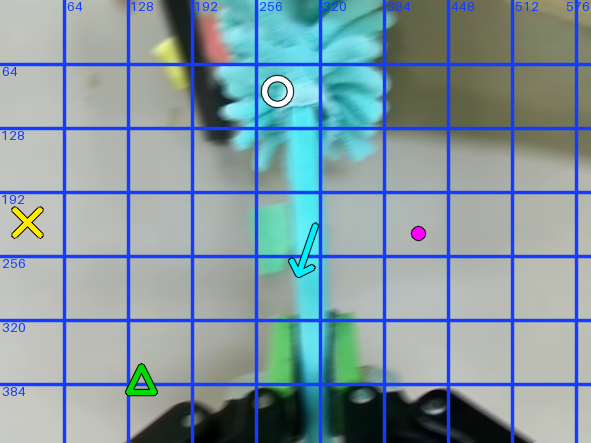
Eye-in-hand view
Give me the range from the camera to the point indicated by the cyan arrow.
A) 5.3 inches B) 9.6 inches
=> A)
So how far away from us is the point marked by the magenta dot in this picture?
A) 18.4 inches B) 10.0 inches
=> B)
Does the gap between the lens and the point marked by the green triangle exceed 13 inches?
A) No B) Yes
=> A)
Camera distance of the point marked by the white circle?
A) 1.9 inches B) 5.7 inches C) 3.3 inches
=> B)
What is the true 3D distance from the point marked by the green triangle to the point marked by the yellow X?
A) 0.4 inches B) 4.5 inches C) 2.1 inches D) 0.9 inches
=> B)
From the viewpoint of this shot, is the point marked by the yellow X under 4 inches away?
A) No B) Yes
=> A)
